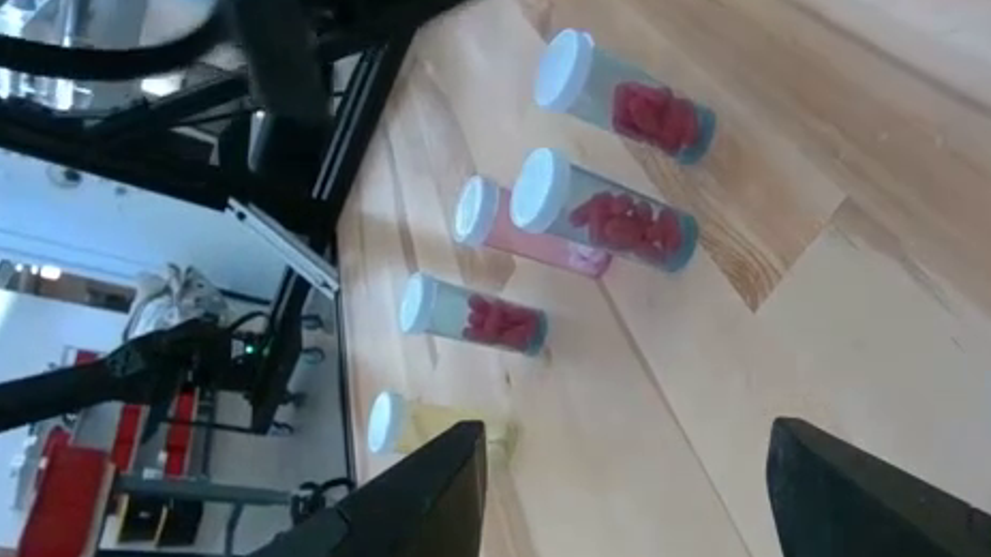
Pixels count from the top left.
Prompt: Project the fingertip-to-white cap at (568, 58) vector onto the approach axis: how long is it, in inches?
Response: 5.3

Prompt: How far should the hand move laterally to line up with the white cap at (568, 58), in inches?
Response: 0.3 left

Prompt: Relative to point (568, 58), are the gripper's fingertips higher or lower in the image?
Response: lower

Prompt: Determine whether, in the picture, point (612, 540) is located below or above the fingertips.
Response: below

